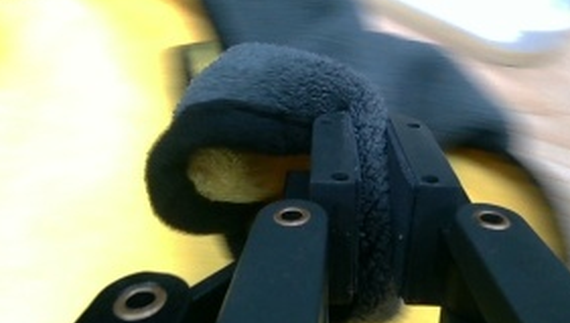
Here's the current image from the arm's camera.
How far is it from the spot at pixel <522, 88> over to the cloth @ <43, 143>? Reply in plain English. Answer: Estimated: 0.228 metres.
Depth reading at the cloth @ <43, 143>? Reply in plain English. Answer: 0.196 metres or so.
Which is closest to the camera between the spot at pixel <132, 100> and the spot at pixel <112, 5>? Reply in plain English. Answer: Closer: the spot at pixel <132, 100>
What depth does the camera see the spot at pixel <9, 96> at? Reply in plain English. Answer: 0.211 metres, roughly.
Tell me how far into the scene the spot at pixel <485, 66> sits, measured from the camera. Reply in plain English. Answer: About 0.226 metres.
